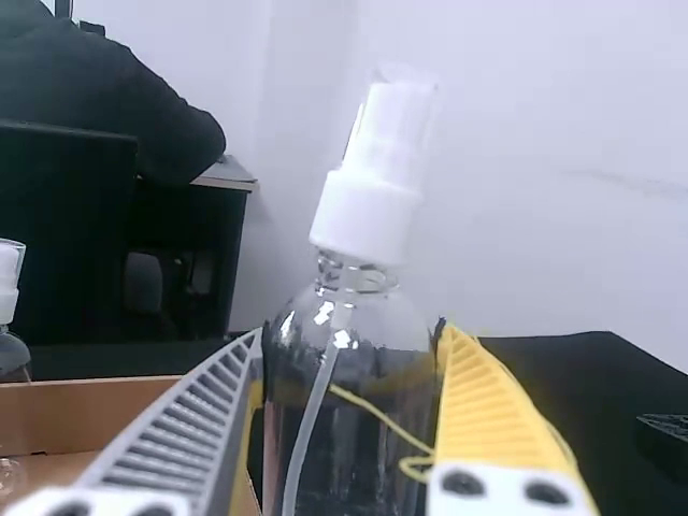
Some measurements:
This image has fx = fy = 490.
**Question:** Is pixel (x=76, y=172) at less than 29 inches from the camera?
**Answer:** yep

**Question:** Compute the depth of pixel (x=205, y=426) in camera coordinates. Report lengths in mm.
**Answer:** 96 millimetres

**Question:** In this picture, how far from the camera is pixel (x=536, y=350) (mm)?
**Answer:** 687 millimetres

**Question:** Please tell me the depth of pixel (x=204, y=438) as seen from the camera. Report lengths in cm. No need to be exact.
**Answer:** 9 centimetres

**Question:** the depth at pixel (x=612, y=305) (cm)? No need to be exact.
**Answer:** 74 centimetres

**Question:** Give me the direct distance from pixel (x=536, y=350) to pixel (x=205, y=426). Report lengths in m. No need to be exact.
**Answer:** 0.68 metres

